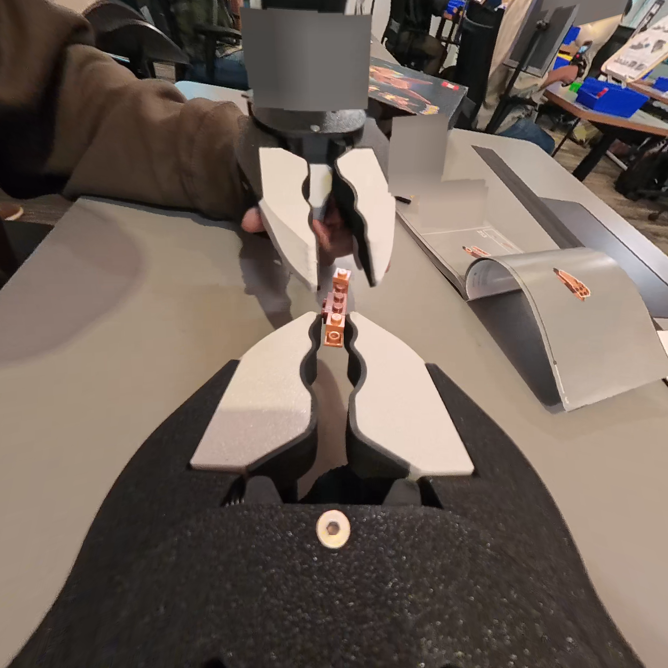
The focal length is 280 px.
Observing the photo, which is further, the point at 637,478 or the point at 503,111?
the point at 503,111

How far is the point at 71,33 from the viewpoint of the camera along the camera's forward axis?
23.5 cm

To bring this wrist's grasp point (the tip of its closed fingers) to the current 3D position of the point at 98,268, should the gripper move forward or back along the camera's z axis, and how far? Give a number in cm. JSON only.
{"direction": "forward", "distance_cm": 8.6}

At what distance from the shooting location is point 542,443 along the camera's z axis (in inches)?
8.01

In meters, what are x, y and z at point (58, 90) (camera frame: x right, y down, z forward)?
(-0.235, -0.208, 0.239)

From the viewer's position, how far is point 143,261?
24.3 cm

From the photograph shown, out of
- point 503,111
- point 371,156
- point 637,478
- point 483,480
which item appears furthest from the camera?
point 503,111

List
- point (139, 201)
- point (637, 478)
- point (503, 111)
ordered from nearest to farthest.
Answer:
1. point (637, 478)
2. point (139, 201)
3. point (503, 111)

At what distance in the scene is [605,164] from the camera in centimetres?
358.0

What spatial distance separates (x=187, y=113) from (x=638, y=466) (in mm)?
457

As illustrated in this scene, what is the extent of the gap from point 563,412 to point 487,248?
0.653ft

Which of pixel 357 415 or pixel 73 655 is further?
pixel 357 415

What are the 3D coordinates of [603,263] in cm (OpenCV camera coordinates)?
(24.7, -6.5, 25.7)

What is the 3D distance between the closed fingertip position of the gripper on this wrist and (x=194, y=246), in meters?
0.193

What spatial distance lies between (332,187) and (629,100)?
8.217 feet

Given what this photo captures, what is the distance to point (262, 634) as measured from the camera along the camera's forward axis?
39 mm

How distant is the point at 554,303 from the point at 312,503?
0.767 ft

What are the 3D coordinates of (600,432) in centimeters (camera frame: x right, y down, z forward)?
(20.6, 7.7, 21.7)

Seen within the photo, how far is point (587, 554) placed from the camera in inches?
6.51

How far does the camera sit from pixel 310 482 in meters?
0.164

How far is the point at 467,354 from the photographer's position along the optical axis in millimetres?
242

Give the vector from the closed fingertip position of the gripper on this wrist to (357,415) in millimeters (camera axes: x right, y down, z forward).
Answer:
(7, 31, -68)

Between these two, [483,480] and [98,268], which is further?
[98,268]

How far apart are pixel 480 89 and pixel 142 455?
2.456 m

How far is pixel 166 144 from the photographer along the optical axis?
0.253 meters

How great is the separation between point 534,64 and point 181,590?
6.992 feet

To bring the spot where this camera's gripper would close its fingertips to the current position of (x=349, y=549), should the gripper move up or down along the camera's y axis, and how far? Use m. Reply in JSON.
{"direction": "down", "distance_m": 0.045}
